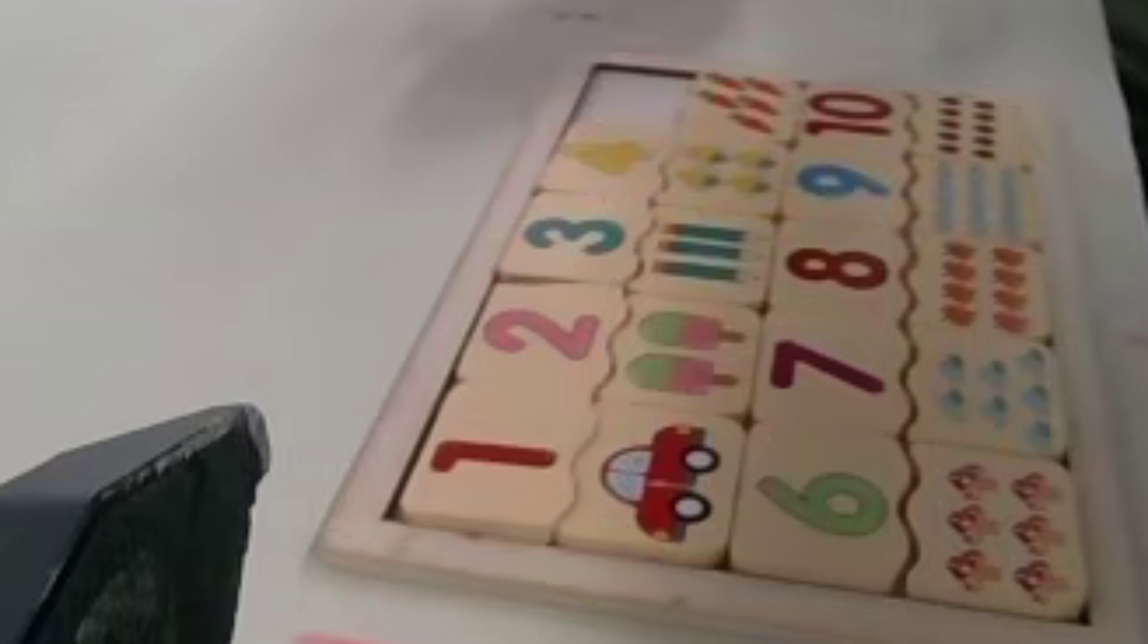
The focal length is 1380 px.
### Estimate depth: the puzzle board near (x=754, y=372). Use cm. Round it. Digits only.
26

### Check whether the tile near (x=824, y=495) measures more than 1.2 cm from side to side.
Yes.

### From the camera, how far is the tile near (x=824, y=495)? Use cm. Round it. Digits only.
23

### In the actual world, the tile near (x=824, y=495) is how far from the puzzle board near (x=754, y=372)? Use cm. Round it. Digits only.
4

